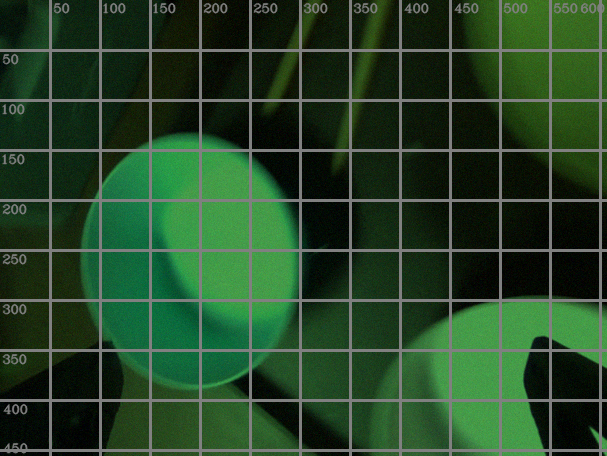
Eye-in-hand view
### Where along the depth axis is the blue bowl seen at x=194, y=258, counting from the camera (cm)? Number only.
24.6

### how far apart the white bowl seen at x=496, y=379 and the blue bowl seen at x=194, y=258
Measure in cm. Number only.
17.4

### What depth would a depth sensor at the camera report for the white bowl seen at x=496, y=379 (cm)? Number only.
18.8

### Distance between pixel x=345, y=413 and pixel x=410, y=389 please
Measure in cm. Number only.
5.2

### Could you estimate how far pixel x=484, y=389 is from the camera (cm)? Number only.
19.0

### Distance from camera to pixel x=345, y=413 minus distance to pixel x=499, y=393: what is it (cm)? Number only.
3.2

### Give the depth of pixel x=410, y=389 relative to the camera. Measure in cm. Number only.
18.4

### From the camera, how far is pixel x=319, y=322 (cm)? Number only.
22.4

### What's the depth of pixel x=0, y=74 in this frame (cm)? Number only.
19.8

